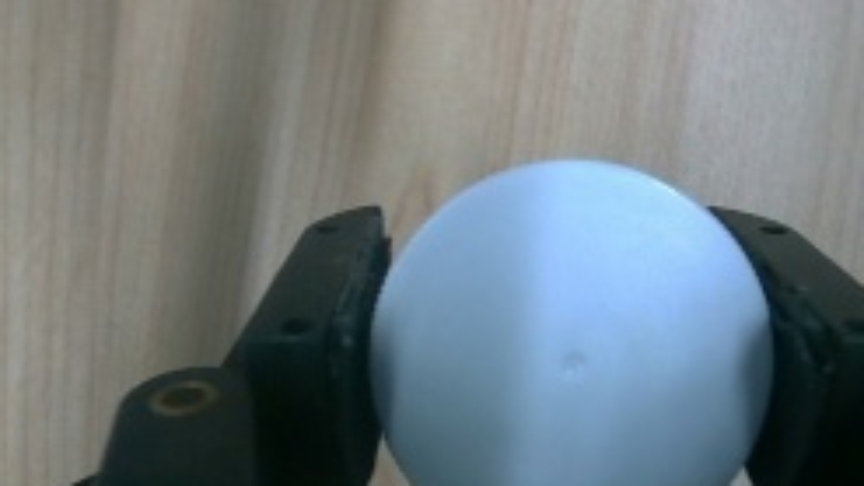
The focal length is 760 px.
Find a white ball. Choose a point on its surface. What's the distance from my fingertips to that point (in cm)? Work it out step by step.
Where the fingertips would meet: pixel (554, 294), depth: about 11.2 cm
White ball: pixel (571, 361), depth: about 8.3 cm
Ahead = object depth - fingertip depth = 8.3 - 11.2 = -2.9 cm
Right of the fingertips: about -0.1 cm
Down from the fingertips: about 0.7 cm
Total distance = sqrt(ahead^2 + right^2 + down^2) = sqrt((-2.9)^2 + (-0.1)^2 + 0.7^2) = 3.0 cm
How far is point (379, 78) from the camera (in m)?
0.13
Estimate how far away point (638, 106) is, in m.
0.13
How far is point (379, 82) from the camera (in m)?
0.13
